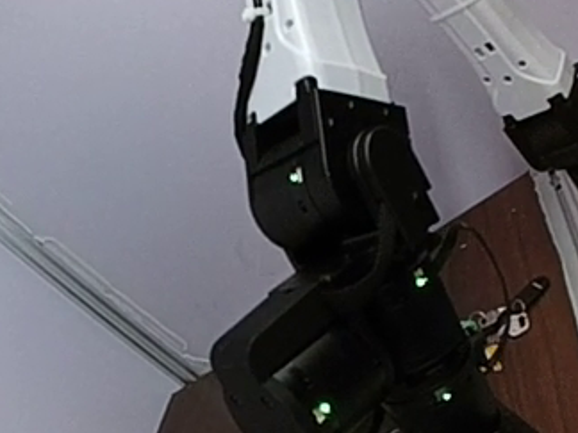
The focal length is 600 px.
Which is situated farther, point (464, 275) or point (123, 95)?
point (123, 95)

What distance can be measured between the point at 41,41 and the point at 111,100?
129 mm

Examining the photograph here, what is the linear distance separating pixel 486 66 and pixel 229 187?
1.546 feet

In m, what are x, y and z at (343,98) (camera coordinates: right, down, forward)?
(0.025, -0.055, 0.276)

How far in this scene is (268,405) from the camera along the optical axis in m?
0.240

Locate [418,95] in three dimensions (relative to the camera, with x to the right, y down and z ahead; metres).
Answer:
(0.150, -0.144, 0.685)

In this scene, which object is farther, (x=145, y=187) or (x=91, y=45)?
(x=145, y=187)

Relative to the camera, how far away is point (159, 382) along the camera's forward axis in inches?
39.90

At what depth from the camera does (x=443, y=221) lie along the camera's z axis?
76.9 centimetres

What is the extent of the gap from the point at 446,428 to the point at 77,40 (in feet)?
2.224

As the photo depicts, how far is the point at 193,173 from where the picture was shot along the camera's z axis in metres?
0.835

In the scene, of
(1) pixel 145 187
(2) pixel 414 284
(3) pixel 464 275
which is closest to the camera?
(2) pixel 414 284

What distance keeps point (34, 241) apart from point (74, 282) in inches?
3.85

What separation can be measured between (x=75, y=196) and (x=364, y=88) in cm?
70.9

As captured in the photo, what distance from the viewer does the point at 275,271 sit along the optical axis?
2.961 feet

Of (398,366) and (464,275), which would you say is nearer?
(398,366)

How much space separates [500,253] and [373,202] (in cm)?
39.9

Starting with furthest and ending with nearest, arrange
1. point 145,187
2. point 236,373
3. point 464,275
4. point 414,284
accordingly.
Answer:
1. point 145,187
2. point 464,275
3. point 414,284
4. point 236,373

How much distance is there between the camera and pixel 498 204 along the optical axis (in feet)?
2.238

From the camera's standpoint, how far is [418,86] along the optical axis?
2.230 ft

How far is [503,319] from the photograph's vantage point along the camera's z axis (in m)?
0.522

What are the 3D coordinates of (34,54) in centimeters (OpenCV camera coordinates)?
(-34.5, -23.4, 76.4)

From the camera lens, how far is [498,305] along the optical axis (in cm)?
55.0
